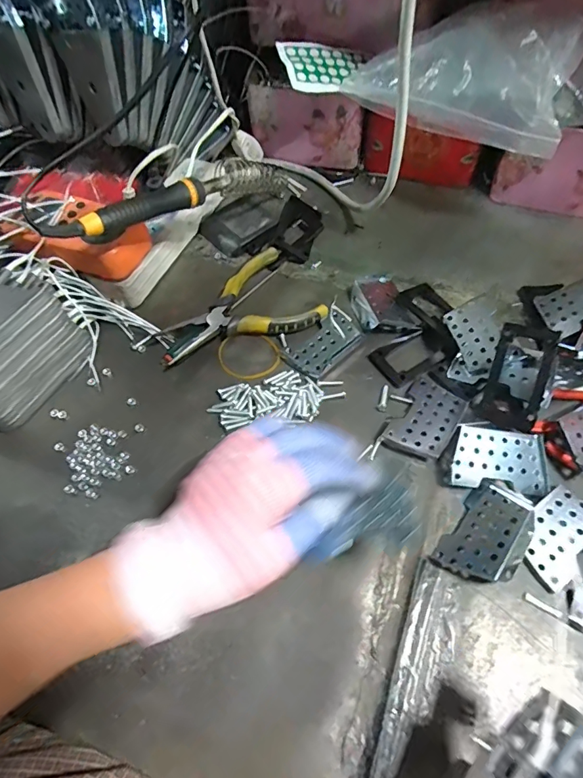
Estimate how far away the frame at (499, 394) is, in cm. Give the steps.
Edges: (539, 327), (497, 428)
Physical size across the view ≈ 8.5 cm
Apparent size = √((539 - 497)² + (428 - 327)²) = 109 px
Focal length ≈ 440 px
Depth = focal length · physical size / apparent size = 440 · 8.5 / 109 = 34.3 cm
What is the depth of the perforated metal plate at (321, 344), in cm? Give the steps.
Edges: (350, 316), (301, 370)
Physical size across the view ≈ 6.6 cm
Apparent size = √((350 - 301)² + (370 - 316)²) = 73 px
Depth = focal length · physical size / apparent size = 440 · 6.6 / 73 = 39.8 cm
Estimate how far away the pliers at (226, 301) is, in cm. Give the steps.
Edges: (164, 355), (279, 259)
Physical size across the view ≈ 14.0 cm
Apparent size = √((279 - 164)² + (355 - 259)²) = 150 px
Depth = focal length · physical size / apparent size = 440 · 14.0 / 150 = 41.1 cm
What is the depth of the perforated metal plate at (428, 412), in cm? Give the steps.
Edges: (444, 388), (406, 452)
Physical size across the view ≈ 6.1 cm
Apparent size = √((444 - 406)² + (452 - 388)²) = 74 px
Depth = focal length · physical size / apparent size = 440 · 6.1 / 74 = 36.3 cm
